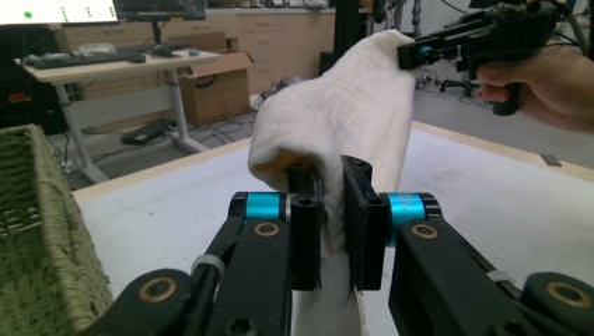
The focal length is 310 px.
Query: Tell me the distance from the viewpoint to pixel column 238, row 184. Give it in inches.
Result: ~17.6in
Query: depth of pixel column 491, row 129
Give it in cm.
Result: ~253.0cm
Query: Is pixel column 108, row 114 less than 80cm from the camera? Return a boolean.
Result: false
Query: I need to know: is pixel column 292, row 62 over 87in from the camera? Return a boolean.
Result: true
